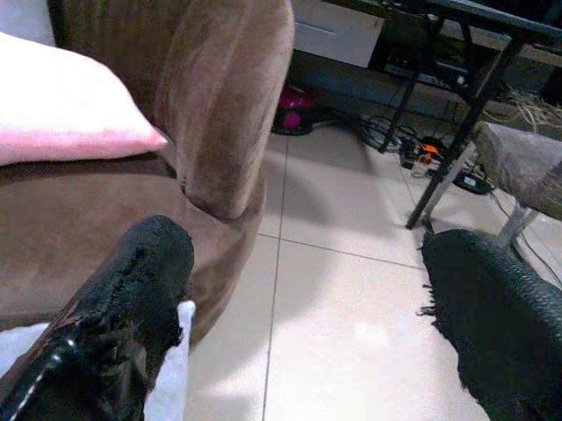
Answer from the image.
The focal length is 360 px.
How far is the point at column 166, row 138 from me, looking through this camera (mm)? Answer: 642
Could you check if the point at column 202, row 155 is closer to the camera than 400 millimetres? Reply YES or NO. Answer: NO.
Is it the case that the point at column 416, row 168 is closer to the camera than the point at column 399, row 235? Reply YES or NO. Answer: NO.
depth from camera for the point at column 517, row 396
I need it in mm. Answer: 64
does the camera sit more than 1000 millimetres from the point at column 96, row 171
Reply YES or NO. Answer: NO.
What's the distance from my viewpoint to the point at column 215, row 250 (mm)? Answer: 551
